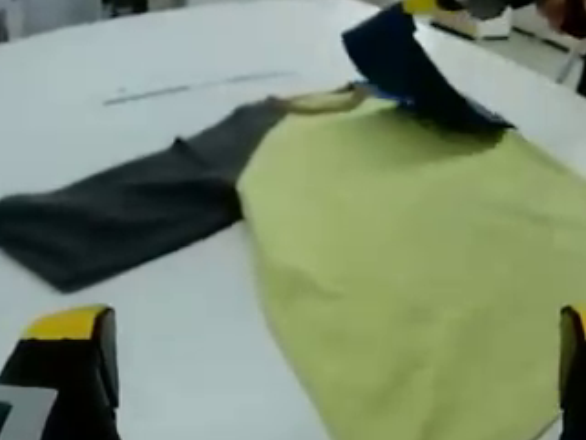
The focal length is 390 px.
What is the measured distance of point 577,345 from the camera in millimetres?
74

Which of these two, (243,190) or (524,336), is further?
(243,190)

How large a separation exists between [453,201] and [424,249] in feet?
0.226

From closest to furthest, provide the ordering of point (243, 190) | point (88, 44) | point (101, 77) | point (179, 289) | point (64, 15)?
point (179, 289) < point (243, 190) < point (101, 77) < point (88, 44) < point (64, 15)

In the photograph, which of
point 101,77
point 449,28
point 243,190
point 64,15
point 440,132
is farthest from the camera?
point 449,28

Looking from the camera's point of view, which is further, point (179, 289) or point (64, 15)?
point (64, 15)

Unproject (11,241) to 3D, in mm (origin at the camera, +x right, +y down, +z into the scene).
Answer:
(-223, 29, 249)

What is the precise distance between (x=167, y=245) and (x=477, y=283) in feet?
0.719

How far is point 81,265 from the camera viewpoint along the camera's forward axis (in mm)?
249

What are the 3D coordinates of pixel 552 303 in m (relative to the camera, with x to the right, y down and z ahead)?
(0.175, 0.067, 0.222)

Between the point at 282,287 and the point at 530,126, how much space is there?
391 millimetres

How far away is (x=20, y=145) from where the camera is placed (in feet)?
1.232

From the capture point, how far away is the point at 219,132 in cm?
39.1

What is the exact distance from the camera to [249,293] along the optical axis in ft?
0.805

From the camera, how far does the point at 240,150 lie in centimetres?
36.5

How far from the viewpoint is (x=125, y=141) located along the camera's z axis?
0.386m

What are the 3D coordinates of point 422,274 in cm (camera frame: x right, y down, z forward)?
(8.6, 3.9, 25.3)

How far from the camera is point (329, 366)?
20.6 cm

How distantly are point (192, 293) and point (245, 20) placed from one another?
29.23 inches

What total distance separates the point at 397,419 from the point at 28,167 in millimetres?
401

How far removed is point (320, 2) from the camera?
1.006 m

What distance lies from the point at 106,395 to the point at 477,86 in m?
0.608

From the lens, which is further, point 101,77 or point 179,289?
point 101,77
